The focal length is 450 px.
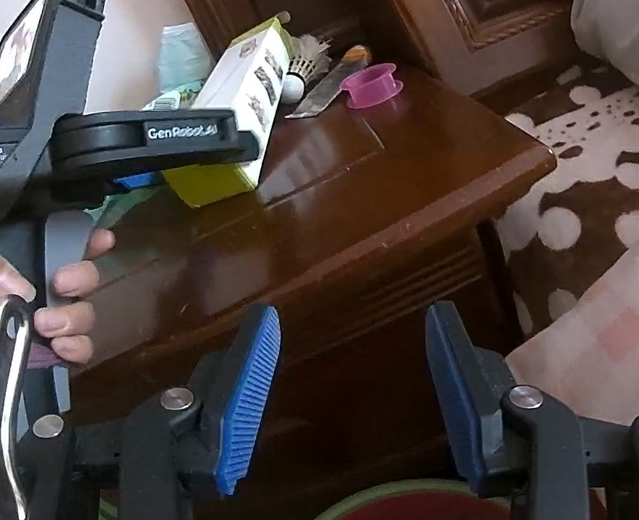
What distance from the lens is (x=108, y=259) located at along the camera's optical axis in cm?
29.0

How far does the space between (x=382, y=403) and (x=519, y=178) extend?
0.184 meters

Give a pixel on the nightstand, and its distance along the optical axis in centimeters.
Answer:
(355, 205), 20.5 centimeters

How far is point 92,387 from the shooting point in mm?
195

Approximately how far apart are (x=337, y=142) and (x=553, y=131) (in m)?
0.160

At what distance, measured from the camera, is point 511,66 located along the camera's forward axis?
0.309 meters

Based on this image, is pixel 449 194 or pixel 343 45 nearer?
pixel 449 194

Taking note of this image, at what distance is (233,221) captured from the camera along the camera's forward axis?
24.9 centimetres

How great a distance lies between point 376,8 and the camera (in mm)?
363

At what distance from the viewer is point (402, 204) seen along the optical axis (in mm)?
189

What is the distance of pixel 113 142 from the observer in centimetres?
14.6

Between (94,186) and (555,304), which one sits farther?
(555,304)

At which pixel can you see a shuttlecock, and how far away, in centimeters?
(308,61), 38.4 centimeters

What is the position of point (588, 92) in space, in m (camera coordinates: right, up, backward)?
(0.216, 0.129, -0.290)

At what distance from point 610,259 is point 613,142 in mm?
106

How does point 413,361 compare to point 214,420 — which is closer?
point 214,420

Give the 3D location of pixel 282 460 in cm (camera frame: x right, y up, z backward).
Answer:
(-3.0, -15.7, -32.2)

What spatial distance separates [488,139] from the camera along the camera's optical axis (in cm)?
19.7

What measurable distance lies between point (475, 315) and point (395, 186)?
0.105 metres
